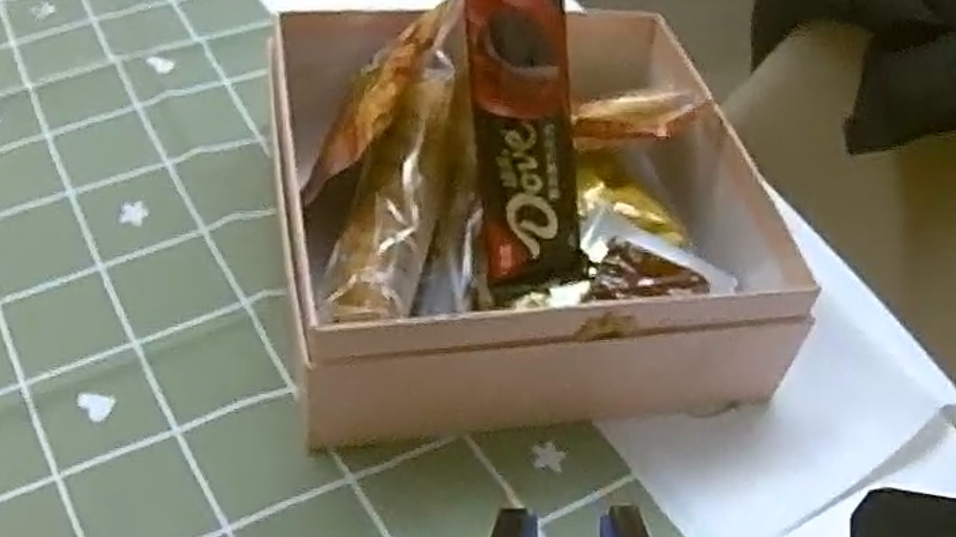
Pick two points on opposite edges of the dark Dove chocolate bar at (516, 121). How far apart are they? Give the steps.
Real span ≈ 3.9 cm
Endpoints: (473, 123), (570, 119)
Span in the image = √((570 - 473)² + (123 - 119)²) = 97 px
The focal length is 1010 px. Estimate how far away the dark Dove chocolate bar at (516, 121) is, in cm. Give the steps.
Depth = focal length · real span / span in the image = 1010 · 3.9 / 97 = 40.6 cm
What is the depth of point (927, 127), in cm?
71.5
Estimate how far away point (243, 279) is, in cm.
41.7
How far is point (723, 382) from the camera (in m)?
0.406
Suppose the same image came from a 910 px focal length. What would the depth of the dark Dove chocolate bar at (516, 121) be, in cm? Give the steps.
Depth = focal length · real span / span in the image = 910 · 3.9 / 97 = 36.6 cm
